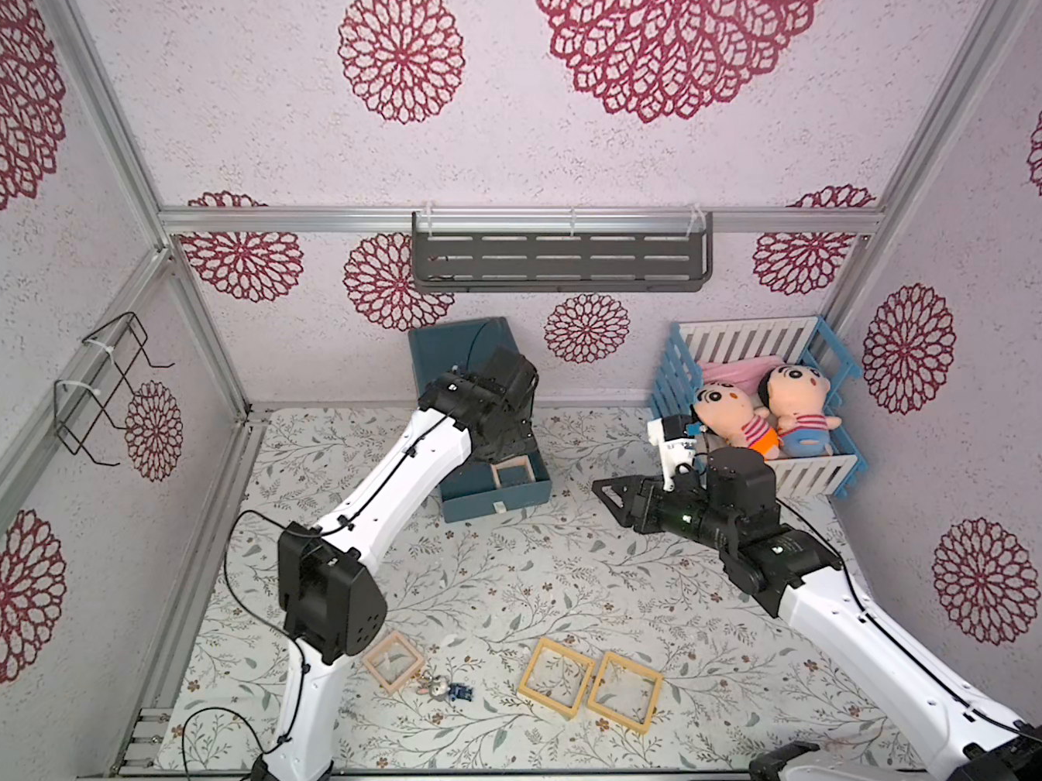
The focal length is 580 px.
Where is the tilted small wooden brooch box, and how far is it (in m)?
(393, 660), 0.892 m
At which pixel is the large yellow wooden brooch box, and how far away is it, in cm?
(558, 677), 87.5 cm
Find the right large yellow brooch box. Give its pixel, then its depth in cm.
(622, 688), 86.3 cm
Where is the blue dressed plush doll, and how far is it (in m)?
(793, 394), 1.041 m
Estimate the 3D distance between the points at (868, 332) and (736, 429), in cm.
28.8
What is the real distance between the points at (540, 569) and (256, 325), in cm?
71.7
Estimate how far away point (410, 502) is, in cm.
57.6
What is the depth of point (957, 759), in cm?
41.7
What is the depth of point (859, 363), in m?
1.045
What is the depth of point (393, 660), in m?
0.892
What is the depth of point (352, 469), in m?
1.137
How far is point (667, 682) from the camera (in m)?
0.868
